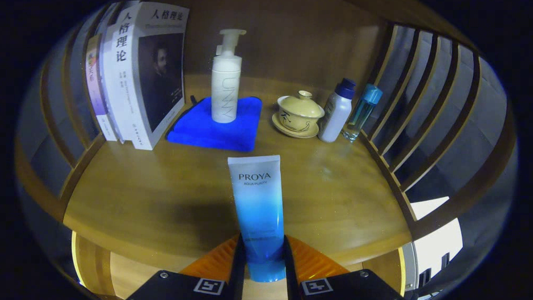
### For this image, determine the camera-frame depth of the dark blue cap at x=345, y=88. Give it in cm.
The dark blue cap at x=345, y=88 sits about 21.9 centimeters away.

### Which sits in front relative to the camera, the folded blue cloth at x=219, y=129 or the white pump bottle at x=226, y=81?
The white pump bottle, I think.

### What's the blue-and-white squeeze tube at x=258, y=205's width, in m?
Something like 0.033 meters.

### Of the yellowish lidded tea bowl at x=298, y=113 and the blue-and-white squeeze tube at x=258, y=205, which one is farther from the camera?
The yellowish lidded tea bowl, I'd say.

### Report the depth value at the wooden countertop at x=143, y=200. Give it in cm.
Depth: 16.7 centimeters.

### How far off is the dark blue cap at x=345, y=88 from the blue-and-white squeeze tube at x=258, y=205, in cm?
I'd say 23.5 centimeters.

